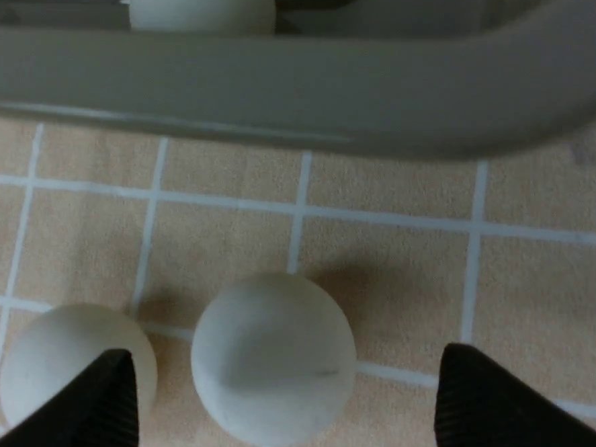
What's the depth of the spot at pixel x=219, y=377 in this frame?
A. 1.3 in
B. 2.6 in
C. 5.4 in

C.

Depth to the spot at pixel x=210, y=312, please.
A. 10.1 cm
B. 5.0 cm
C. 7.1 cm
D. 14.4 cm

D.

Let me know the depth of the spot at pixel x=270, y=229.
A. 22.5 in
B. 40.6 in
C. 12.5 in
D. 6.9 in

D.

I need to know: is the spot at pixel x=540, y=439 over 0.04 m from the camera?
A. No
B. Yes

B.

